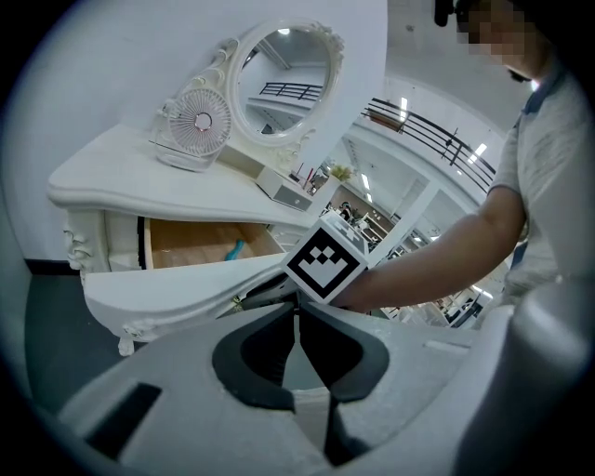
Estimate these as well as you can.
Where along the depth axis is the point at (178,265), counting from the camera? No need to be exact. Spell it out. twenty-three centimetres
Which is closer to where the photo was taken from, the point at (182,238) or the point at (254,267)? the point at (254,267)
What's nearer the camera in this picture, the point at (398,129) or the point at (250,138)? the point at (250,138)
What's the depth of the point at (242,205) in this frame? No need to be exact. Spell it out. thirty-one centimetres
